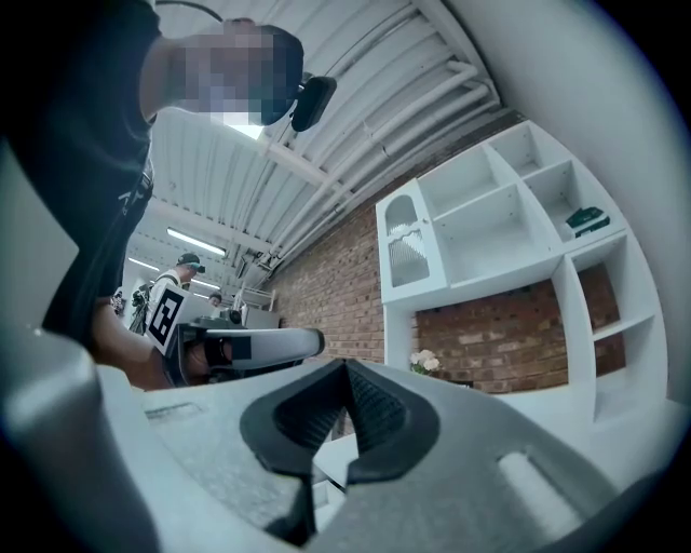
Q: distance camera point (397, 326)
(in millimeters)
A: 781 mm or so.
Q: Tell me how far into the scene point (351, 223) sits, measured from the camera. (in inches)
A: 74.4 in or so.
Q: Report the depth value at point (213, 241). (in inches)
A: That's 125.8 in.
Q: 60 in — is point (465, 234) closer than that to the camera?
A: Yep
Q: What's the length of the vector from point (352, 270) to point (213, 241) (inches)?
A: Approximately 143.3 in.
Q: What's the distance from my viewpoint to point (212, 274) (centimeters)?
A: Close to 475.9 cm.
